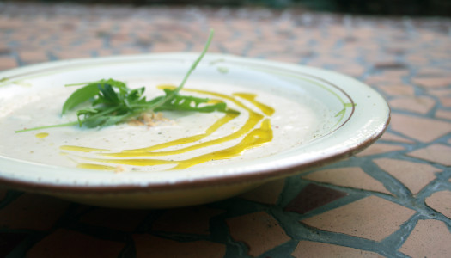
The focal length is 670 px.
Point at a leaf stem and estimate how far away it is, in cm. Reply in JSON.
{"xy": [187, 73], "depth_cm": 38.4}
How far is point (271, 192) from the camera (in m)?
0.342
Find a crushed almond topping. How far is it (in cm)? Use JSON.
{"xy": [148, 119], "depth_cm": 35.6}
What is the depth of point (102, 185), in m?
0.255
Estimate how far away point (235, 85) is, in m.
0.430
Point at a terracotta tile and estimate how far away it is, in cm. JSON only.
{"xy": [363, 218], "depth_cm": 32.1}
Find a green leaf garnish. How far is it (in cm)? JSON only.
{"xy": [129, 101], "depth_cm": 36.2}
